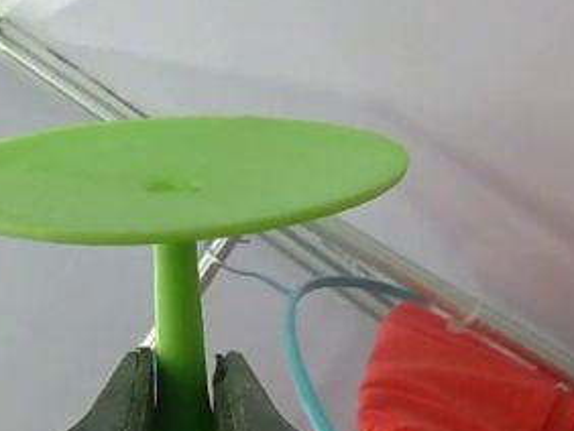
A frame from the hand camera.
Prompt: Please report the distance between the lens and point <279, 377>.
Response: 34.0 inches

Prompt: What is the depth value of point <326, 145>?
Response: 5.5 inches

Prompt: Where along the depth axis is point <265, 161>, counting from the camera?
Response: 5.3 inches

Prompt: Point <239, 299> is how far from the camera?
Response: 35.0 inches

Prompt: Verify: point <45, 423> has smaller depth from the camera than point <332, 74>.
Response: Nope

Prompt: Camera-to-point <257, 137> range?
Response: 5.8 inches

Prompt: Judging from the image, how far is point <257, 137> from point <265, 161>?
Response: 0.5 inches

